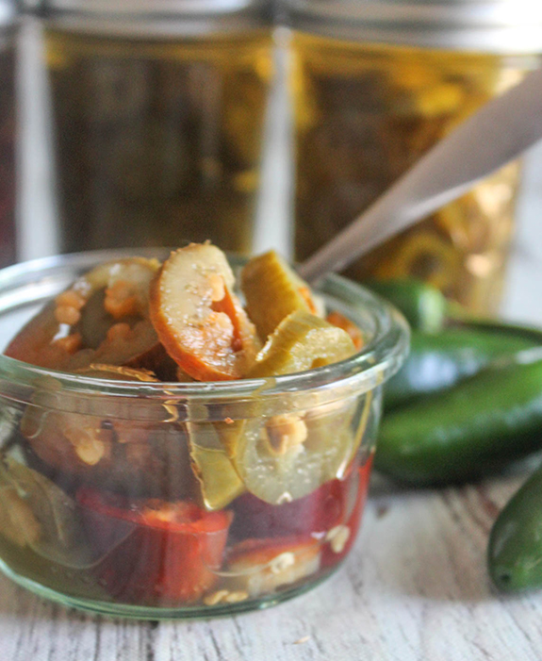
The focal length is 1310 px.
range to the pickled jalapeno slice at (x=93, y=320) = 243 mm
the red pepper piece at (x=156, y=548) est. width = 24 mm
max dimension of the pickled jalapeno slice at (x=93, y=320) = 31 mm
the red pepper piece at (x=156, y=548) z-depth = 230 mm
